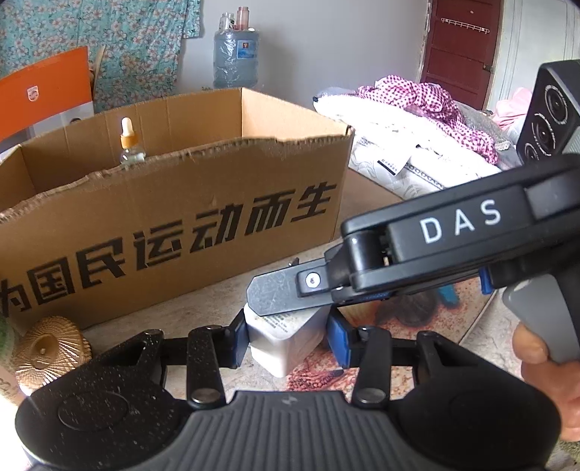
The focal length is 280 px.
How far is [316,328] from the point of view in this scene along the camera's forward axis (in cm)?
12.9

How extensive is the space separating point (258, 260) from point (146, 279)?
0.091m

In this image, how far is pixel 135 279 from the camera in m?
0.169

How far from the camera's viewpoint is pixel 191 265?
0.191 meters

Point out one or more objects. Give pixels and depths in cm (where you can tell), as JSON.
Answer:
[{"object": "dropper bottle", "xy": [128, 141], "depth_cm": 27.1}, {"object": "white plug adapter", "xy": [282, 336], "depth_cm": 11.4}, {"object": "orange box", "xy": [35, 96]}, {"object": "brown cardboard box", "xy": [167, 222], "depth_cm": 15.9}, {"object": "gold ribbed lid", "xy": [49, 347]}, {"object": "water jug", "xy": [236, 58]}]

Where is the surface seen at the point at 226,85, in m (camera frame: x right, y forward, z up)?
(-0.365, 1.419, 0.870)

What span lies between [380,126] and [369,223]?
1.726ft

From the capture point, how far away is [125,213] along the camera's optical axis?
13.9 centimetres

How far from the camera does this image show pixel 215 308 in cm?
19.8

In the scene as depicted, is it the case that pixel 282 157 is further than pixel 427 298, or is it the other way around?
pixel 427 298

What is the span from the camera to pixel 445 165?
16.65 inches

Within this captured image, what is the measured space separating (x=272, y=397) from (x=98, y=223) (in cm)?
13.6

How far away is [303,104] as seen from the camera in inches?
77.64

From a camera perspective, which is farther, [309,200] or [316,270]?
[309,200]

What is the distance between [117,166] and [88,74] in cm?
73.2

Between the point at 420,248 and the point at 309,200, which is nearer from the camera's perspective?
the point at 420,248

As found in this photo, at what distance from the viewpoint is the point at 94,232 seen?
0.133 m

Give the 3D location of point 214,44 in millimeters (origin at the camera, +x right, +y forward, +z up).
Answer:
(-427, 1291, 1109)
